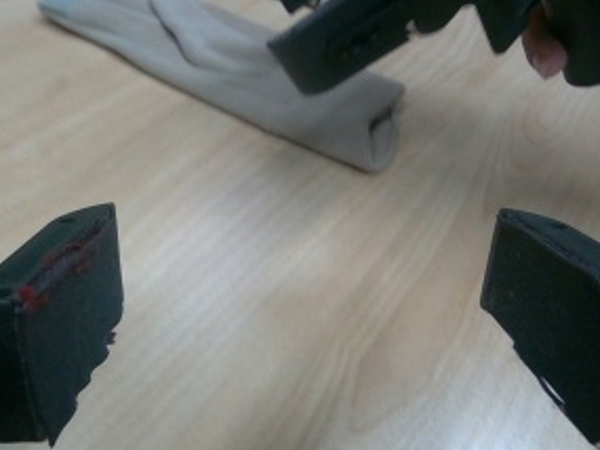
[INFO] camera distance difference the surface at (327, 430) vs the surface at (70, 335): 0.073m
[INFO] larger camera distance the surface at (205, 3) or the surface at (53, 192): the surface at (205, 3)
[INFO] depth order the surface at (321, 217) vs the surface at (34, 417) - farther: the surface at (321, 217)
